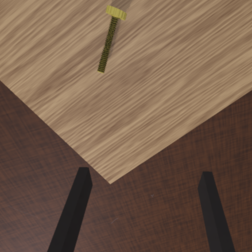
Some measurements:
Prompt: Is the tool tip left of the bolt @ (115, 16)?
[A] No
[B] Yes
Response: A

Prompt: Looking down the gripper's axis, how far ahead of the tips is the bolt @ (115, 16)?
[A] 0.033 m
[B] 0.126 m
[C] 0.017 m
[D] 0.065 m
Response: D

